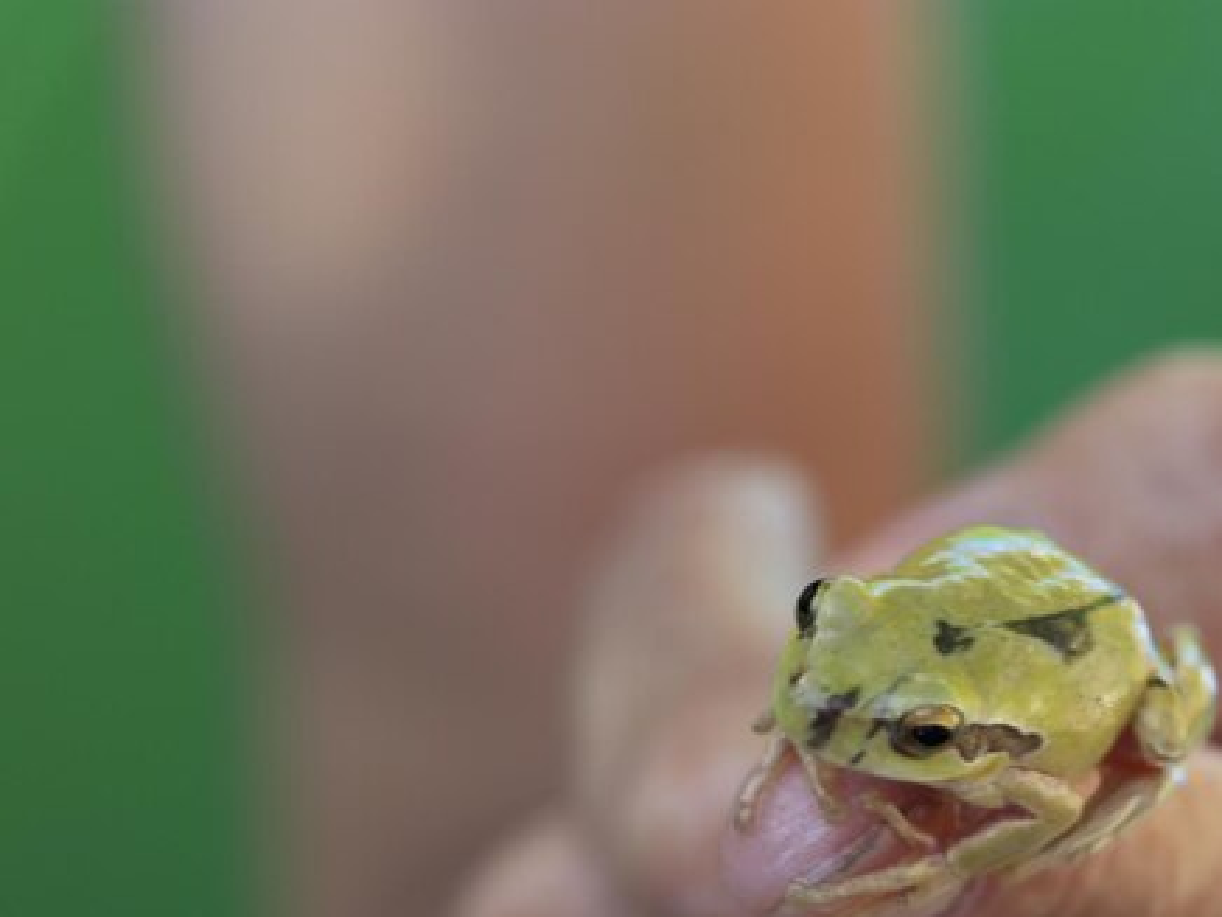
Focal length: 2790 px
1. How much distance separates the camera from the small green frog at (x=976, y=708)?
0.182m
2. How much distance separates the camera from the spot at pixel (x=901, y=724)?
0.180m
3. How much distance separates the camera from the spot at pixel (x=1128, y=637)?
0.191m
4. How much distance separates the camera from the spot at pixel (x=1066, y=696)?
0.187m
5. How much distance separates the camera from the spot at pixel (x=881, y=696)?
0.181m
